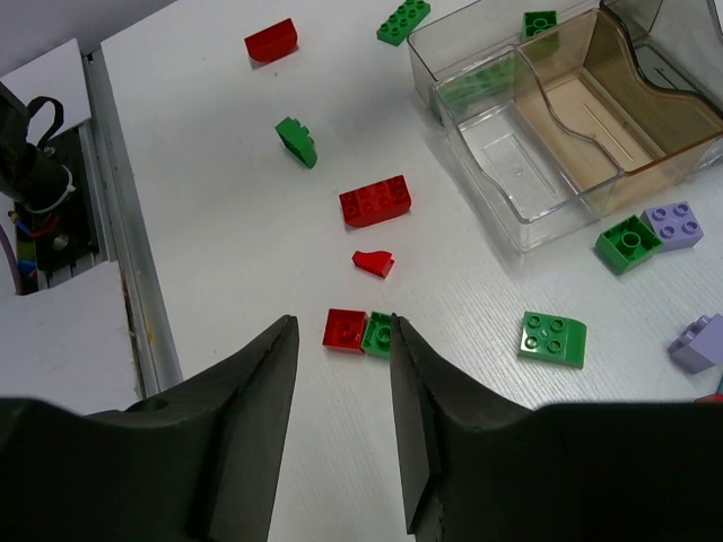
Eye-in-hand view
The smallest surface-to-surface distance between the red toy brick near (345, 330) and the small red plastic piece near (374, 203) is 8.3 centimetres.
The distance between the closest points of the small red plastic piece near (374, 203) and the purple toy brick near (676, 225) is 18.7 centimetres.
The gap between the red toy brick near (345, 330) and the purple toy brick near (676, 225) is 23.0 centimetres.
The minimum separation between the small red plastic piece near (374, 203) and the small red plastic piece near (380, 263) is 2.8 centimetres.
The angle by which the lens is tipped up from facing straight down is 28 degrees.
